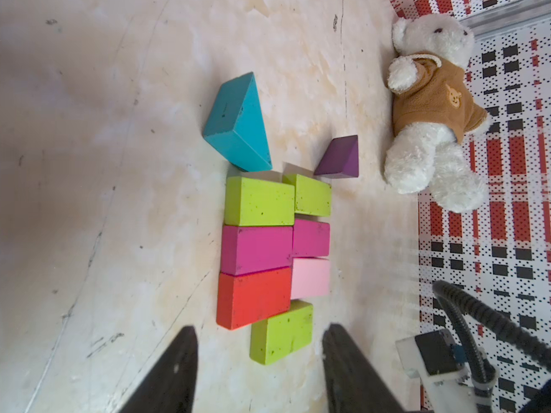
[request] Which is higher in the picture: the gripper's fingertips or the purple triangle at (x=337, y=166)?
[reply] the purple triangle at (x=337, y=166)
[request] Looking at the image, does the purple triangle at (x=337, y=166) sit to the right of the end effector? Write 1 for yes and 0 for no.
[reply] 1
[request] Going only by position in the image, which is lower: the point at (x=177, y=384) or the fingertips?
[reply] the point at (x=177, y=384)
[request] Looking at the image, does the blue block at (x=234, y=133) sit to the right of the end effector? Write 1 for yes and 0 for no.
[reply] 0
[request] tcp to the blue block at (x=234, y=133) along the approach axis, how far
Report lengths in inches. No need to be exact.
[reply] 4 in
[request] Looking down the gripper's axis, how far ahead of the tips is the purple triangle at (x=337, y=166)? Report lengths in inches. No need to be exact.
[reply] 7 in
